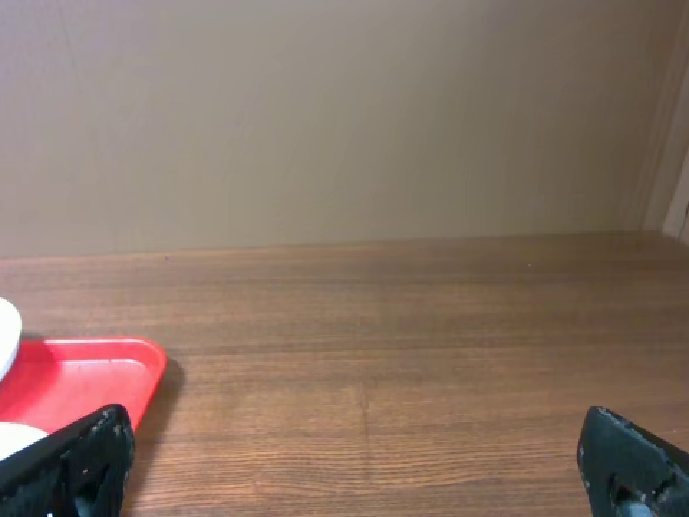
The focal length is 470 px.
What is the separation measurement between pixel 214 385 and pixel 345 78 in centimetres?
37.5

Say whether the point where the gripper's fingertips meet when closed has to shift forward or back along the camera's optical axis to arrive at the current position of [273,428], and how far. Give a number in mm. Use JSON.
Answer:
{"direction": "forward", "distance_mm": 245}

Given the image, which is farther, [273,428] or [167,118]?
[167,118]

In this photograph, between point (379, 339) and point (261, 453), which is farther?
point (379, 339)

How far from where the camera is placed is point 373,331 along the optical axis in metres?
0.451

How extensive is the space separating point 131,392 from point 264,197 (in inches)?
12.13

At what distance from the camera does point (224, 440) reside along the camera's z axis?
33.0cm

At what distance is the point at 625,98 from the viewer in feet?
1.940

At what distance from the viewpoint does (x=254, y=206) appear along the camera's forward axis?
0.611 meters

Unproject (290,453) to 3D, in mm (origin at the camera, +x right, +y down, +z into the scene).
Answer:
(-37, 133, 319)

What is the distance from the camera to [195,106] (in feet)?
1.807

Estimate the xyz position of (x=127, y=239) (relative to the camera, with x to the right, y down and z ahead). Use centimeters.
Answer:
(-28.4, -2.5, 61.4)

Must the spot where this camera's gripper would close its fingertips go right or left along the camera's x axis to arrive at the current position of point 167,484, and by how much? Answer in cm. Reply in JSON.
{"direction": "left", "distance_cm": 11.5}

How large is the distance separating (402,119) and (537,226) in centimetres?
25.5

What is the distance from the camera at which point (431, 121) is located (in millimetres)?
583

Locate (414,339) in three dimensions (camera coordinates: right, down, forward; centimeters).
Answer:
(6.6, 7.6, 43.8)

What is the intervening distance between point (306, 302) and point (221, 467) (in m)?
0.216

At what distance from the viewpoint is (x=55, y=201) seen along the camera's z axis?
58.4 centimetres

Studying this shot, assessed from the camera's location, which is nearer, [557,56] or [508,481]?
[508,481]

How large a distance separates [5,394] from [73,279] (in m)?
0.207

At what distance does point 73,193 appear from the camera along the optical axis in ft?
1.909

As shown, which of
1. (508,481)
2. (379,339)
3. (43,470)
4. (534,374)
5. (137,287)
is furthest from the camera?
(137,287)

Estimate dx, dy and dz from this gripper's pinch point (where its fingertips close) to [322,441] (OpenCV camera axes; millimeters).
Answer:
(-18, 94, 233)

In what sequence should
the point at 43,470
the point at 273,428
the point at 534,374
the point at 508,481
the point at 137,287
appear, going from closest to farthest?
the point at 43,470 < the point at 508,481 < the point at 273,428 < the point at 534,374 < the point at 137,287

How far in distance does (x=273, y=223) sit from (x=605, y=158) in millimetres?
460

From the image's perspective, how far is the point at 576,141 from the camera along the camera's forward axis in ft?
2.005

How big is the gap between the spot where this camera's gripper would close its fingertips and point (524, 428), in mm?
289
